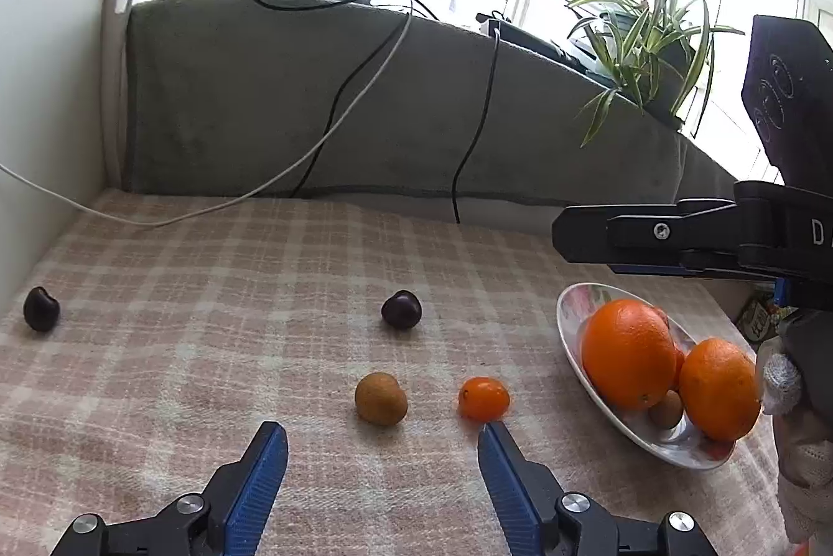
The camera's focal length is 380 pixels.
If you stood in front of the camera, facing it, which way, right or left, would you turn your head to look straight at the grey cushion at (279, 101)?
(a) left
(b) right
b
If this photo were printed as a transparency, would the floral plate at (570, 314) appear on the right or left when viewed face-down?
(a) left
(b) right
a
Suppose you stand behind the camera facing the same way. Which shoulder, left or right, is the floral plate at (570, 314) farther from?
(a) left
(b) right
a
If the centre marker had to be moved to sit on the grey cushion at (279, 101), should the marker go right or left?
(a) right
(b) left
b
